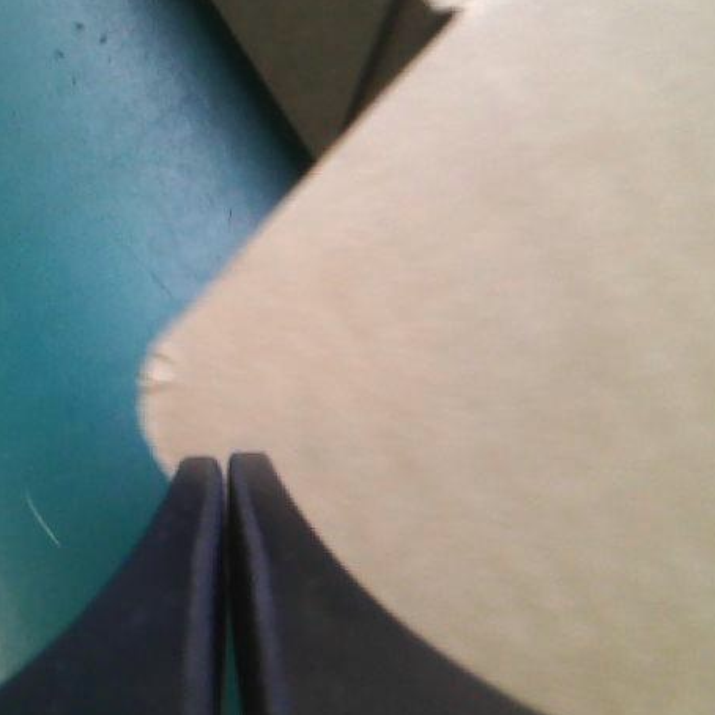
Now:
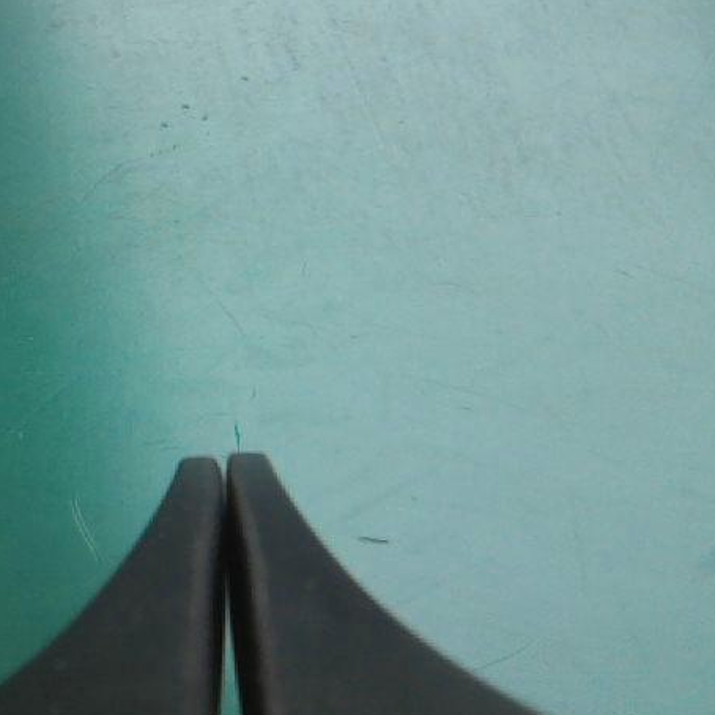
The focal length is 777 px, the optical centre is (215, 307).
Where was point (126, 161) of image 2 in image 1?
[25, 105]
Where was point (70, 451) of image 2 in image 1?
[17, 442]
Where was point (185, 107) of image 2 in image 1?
[79, 27]
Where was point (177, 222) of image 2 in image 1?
[90, 176]
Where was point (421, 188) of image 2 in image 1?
hidden
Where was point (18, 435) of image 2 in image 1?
out of view
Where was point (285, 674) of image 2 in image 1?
on the gripper
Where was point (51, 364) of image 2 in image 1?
out of view
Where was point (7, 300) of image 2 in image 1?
out of view
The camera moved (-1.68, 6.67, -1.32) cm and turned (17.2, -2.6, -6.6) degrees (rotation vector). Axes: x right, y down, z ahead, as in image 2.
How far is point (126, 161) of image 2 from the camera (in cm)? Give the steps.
Match in image 1: (25, 105)
Lens distortion: small
With the camera's turn undone = (25, 105) rotated by (-17.2, 2.6, 6.6) degrees = (78, 325)
Parallax in y = 325 - 161 = 164 px
Pixels from centre = 325 - 307 = 18 px
Depth = (focal length * move down - pixels from centre * move ahead) / parallax = (777 * 6.67 - 18 * (-1.32)) / 164 = (5182.59 - (-23.76)) / 164 = 5206.35 / 164 = 31.7 cm
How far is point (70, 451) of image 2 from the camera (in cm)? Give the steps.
Match in image 1: (17, 442)
Lens distortion: small
With the camera's turn undone = (17, 442) rotated by (-17.2, 2.6, 6.6) degrees = (7, 675)
Parallax in y = 675 - 451 = 224 px
Pixels from centre = 675 - 307 = 368 px
Depth = (focal length * move down - pixels from centre * move ahead) / parallax = (777 * 6.67 - 368 * (-1.32)) / 224 = (5182.59 - (-485.76)) / 224 = 5668.35 / 224 = 25.3 cm
